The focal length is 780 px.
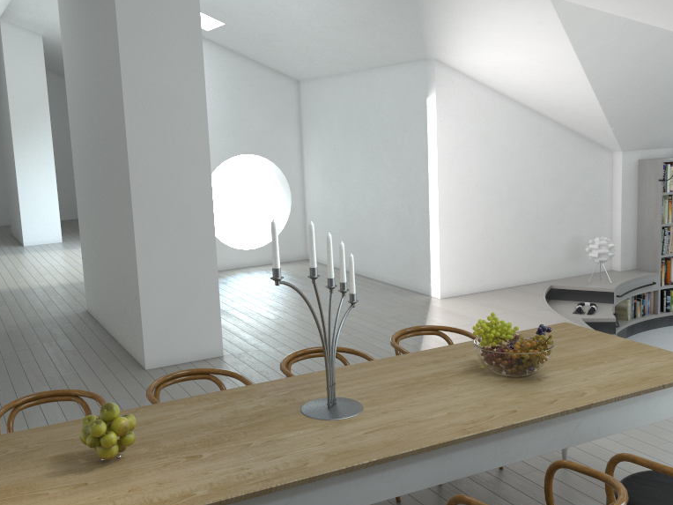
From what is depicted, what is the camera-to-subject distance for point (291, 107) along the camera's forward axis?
36.9 ft

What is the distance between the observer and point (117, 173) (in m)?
6.68

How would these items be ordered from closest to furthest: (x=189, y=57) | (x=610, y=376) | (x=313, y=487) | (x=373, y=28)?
(x=313, y=487) < (x=610, y=376) < (x=189, y=57) < (x=373, y=28)

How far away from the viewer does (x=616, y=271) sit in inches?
390

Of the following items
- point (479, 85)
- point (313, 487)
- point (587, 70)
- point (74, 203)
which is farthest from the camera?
point (74, 203)

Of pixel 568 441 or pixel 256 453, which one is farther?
pixel 568 441

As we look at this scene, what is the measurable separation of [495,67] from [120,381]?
4.79 metres

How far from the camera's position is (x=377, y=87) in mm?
9414

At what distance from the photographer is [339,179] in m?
10.5

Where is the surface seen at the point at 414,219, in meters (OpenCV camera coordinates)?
(0.89, -0.38, 9.04)

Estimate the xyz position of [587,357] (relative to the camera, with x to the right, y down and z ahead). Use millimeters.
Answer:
(1222, 512, 3885)

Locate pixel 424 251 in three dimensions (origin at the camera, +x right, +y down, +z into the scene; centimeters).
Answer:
(99, -1, 894)

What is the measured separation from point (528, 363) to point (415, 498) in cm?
116

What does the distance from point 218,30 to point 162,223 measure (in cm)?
431

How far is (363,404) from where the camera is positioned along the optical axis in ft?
11.0

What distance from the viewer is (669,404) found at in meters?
3.57

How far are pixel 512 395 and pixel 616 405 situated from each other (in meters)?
0.44

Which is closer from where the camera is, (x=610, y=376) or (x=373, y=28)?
(x=610, y=376)

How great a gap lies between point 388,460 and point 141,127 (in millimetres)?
4287

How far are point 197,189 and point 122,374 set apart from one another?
1674mm

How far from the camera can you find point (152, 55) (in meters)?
6.27

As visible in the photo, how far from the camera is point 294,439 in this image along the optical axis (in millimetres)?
3001

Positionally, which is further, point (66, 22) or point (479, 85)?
point (479, 85)
